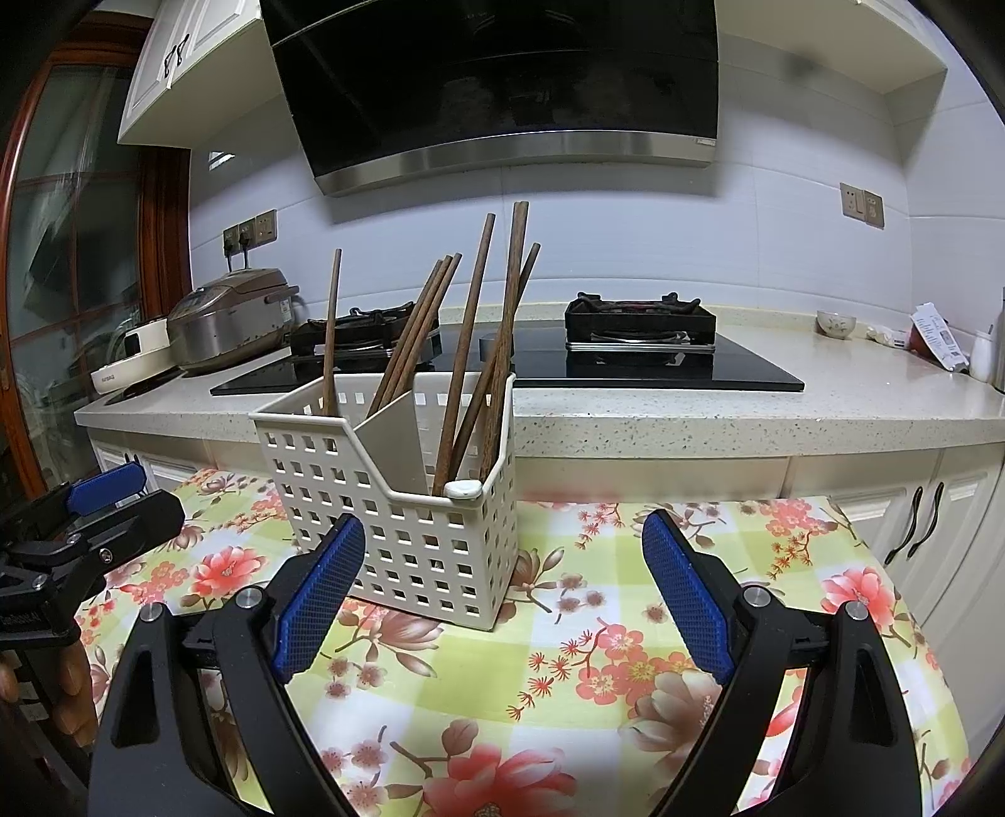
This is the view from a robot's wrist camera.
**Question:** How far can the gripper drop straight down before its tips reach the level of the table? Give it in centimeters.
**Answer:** 12.8

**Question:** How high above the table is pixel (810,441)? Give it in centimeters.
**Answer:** 7.4

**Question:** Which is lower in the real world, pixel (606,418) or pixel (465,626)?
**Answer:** pixel (465,626)

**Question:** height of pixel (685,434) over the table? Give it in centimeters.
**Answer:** 8.2

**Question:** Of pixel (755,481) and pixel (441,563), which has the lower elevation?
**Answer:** pixel (755,481)

